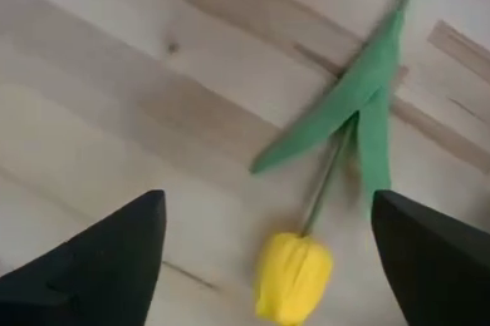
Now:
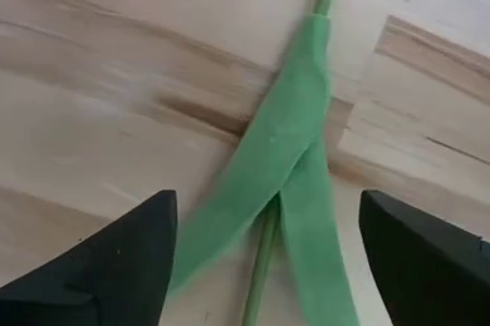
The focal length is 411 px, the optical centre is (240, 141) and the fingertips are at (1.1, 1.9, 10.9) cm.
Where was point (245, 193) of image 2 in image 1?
[337, 109]
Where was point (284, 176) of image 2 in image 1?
[363, 101]
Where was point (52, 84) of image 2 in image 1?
[237, 27]
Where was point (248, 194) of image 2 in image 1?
[339, 110]
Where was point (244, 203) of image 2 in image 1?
[336, 114]
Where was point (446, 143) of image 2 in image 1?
[461, 104]
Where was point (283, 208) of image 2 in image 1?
[359, 122]
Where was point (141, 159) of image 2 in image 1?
[278, 81]
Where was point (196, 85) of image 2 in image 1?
[318, 42]
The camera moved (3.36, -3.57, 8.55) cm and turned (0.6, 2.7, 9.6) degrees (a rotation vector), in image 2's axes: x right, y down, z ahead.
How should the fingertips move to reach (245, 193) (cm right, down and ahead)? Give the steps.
Same point in image 1: (337, 109)
Lens distortion: small
Corrected for the turn = (337, 109) rotated by (-0.6, -2.7, -9.6) degrees = (311, 100)
Parallax in y = 100 − 193 = -93 px
Pixels from centre = 100 − 141 = -41 px
Depth = (focal length × move down − pixels from centre × move ahead) / parallax = (411 × (-3.57) − (-41) × 8.55) / (-93) = (-1467.27 − (-350.55)) / (-93) = -1116.72 / (-93) = 12.0 cm
Right of the camera = (x − centre x) × depth / focal length = (245 − 240) × 12.0 / 411 = 0.1 cm
Down from the camera = (y − centre y) × depth / focal length = (193 − 141) × 12.0 / 411 = 1.5 cm
Offset = (right, down, depth) − fingertips = (0.1, 1.5, 12.0) − (1.1, 1.9, 10.9) = (-1.0, -0.4, 1.1) cm
Would closing now pinch that exact spot? maybe
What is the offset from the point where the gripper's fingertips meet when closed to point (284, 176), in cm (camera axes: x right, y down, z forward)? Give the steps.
Same point in image 1: (363, 101)
Lens distortion: small
Corrected for the turn = (363, 101) rotated by (-0.6, -2.7, -9.6) degrees = (334, 88)
Parallax in y = 88 − 176 = -88 px
Pixels from centre = 88 − 141 = -53 px
Depth = (focal length × move down − pixels from centre × move ahead) / parallax = (411 × (-3.57) − (-53) × 8.55) / (-88) = (-1467.27 − (-453.15)) / (-88) = -1014.12 / (-88) = 11.5 cm
Right of the camera = (x − centre x) × depth / focal length = (284 − 240) × 11.5 / 411 = 1.2 cm
Down from the camera = (y − centre y) × depth / focal length = (176 − 141) × 11.5 / 411 = 1.0 cm
Offset = (right, down, depth) − fingertips = (1.2, 1.0, 11.5) − (1.1, 1.9, 10.9) = (0.1, -0.9, 0.6) cm
Would closing now pinch that exact spot? maybe
